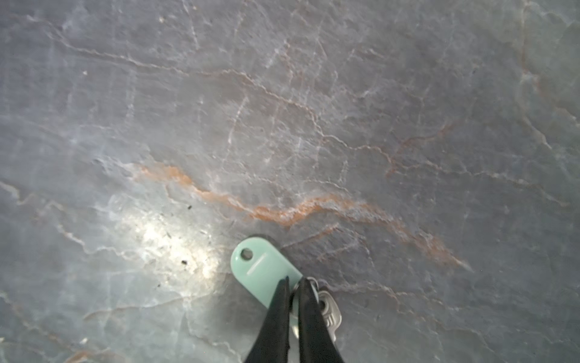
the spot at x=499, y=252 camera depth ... 113 mm
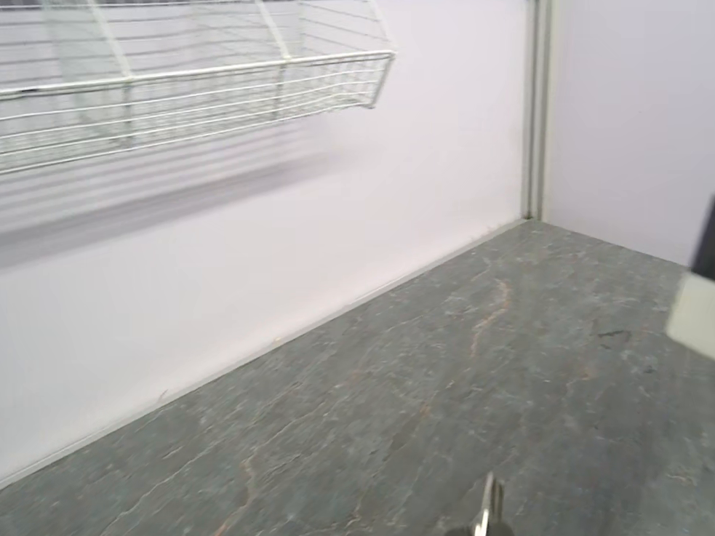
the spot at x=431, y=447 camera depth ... 442 mm
